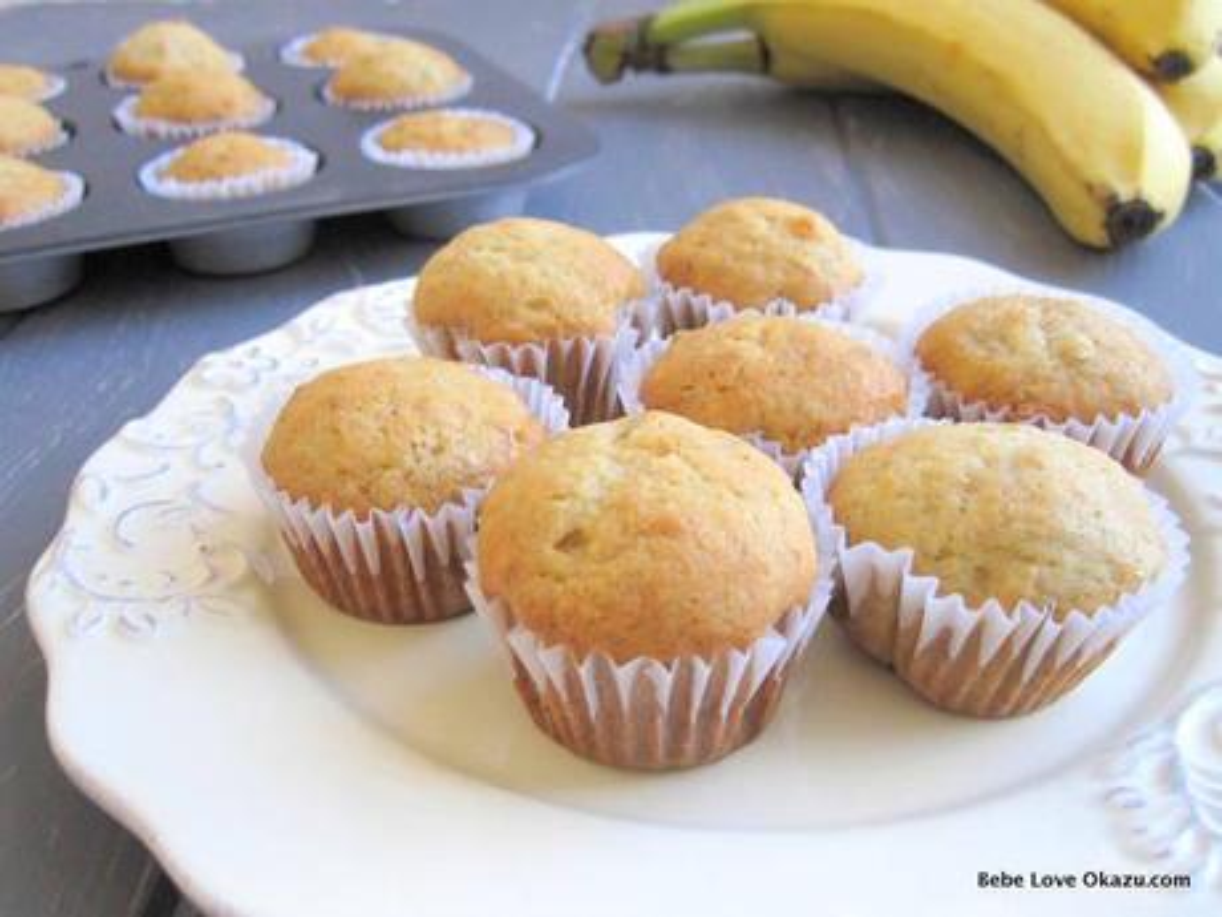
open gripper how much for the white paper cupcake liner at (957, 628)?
Approximately 6.1 cm.
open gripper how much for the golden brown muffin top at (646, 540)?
Approximately 6.1 cm.
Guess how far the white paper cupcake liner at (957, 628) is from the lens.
Approximately 36.2 cm.
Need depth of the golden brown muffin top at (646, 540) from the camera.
Approximately 34.8 cm.
